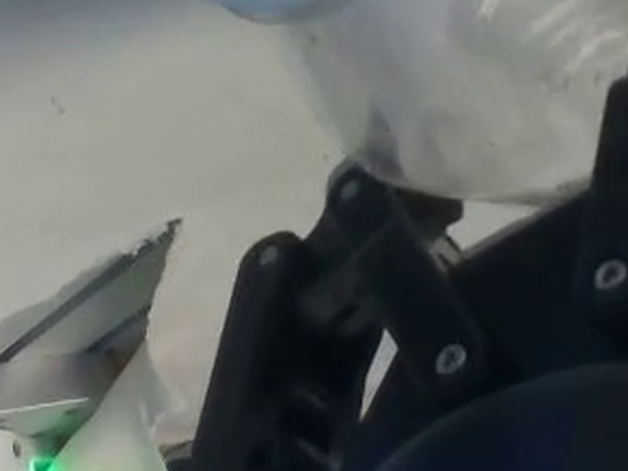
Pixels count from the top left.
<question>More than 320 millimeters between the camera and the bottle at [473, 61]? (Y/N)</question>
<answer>N</answer>
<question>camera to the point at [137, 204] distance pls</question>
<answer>Approx. 386 millimeters</answer>
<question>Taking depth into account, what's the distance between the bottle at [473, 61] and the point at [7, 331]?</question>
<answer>Approx. 317 millimeters</answer>
